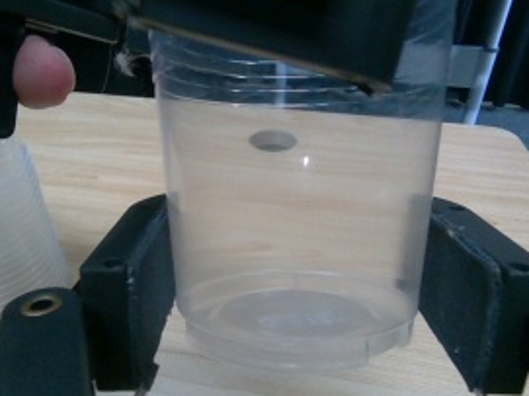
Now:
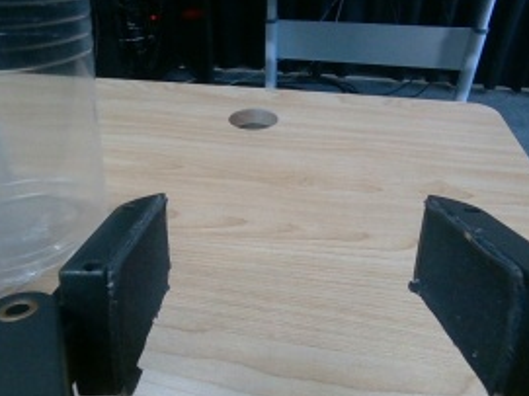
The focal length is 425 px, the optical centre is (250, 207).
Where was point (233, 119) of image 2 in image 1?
[253, 141]
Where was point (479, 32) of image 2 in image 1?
[489, 51]
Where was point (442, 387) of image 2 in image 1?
out of view
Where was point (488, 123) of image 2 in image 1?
[509, 149]
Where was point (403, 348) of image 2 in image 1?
[434, 382]
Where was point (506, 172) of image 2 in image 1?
out of view
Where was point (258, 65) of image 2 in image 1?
[268, 80]
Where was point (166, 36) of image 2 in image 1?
hidden
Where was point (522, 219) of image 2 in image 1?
out of view
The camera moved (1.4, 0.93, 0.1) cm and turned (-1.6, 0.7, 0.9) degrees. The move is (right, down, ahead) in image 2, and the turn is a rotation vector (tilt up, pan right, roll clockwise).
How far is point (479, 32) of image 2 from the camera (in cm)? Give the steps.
In image 1: (489, 51)
Lens distortion: small
With the camera's turn undone = (489, 51) rotated by (1.6, -0.7, -0.9) degrees = (482, 35)
Shift in x = 482 - 479 = 3 px, too small to triangulate
Estimated depth: about 142.8 cm
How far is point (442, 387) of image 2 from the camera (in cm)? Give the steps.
In image 1: out of view, so can't triangulate
Estimated depth: about 19.7 cm
